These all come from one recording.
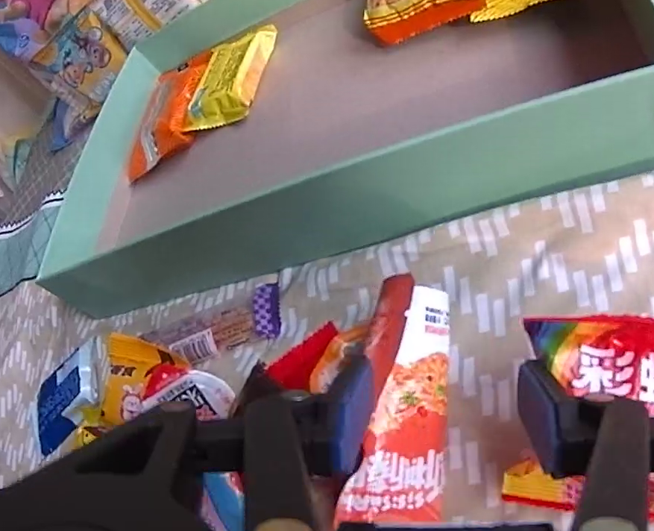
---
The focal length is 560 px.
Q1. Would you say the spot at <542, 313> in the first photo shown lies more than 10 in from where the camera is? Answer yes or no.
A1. no

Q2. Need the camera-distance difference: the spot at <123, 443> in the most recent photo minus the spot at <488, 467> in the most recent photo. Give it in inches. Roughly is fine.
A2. about -4 in

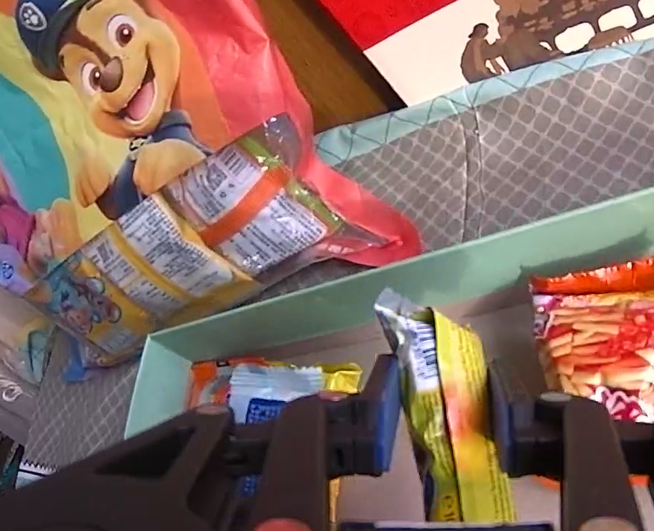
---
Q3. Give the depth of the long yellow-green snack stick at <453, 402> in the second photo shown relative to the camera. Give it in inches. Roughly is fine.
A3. about 5 in

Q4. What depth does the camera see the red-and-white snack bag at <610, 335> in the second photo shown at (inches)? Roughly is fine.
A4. about 7 in

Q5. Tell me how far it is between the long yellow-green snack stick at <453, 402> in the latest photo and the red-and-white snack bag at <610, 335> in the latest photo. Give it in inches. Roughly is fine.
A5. about 3 in

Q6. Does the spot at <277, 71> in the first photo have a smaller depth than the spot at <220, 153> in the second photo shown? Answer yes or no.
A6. no

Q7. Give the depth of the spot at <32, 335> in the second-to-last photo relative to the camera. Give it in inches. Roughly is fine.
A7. about 16 in

